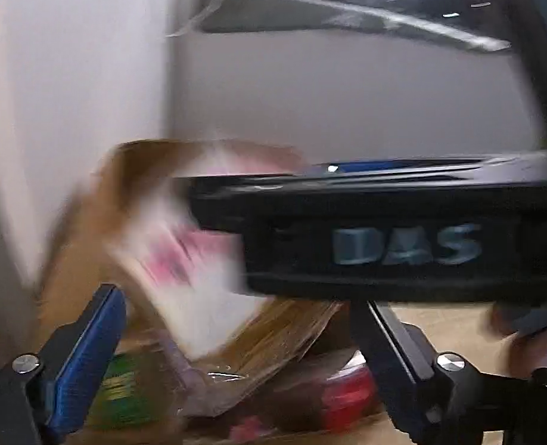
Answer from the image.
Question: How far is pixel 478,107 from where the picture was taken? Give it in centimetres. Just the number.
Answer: 85.1

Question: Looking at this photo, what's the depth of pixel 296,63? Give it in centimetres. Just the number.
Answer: 75.2

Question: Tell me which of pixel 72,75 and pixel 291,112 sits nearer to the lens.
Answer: pixel 72,75

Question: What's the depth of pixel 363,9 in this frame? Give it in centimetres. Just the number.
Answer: 69.3

